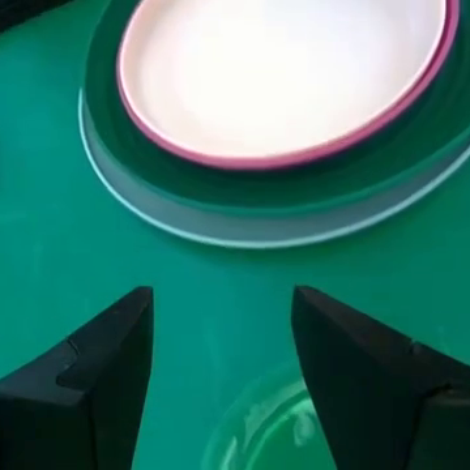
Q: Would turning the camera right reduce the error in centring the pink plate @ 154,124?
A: No
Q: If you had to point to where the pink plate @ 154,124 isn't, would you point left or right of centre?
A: Right
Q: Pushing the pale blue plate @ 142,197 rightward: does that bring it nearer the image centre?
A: Yes
